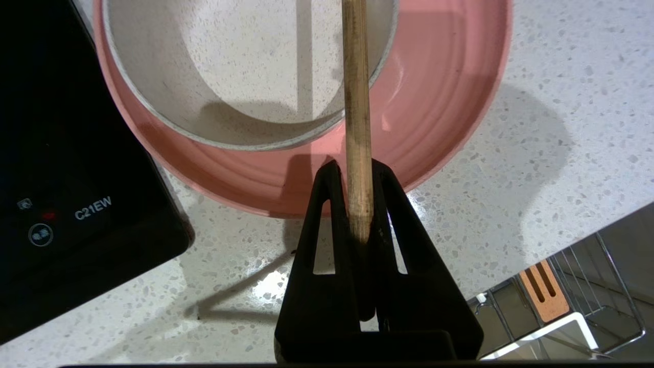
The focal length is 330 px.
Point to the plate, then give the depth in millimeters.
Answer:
[434, 102], 182 millimeters

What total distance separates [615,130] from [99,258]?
0.300m

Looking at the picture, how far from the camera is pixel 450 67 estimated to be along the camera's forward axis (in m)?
0.182

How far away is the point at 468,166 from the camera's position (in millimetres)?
188

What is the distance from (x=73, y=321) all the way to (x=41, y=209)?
6.7 cm

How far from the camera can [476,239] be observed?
0.189m

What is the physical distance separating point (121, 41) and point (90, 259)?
11.8cm

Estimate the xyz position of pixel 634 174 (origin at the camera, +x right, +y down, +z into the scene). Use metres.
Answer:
(0.177, -0.009, 0.186)

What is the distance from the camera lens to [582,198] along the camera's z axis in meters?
0.188

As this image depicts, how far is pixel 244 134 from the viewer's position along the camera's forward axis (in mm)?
177

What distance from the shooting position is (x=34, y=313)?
0.602 ft

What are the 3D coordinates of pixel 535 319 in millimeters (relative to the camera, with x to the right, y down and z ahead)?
(308, 189, 478)

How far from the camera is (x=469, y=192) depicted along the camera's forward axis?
0.619ft

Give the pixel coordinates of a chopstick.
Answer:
(355, 102)

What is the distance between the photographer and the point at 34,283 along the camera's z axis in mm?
183

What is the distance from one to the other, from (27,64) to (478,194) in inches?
10.38
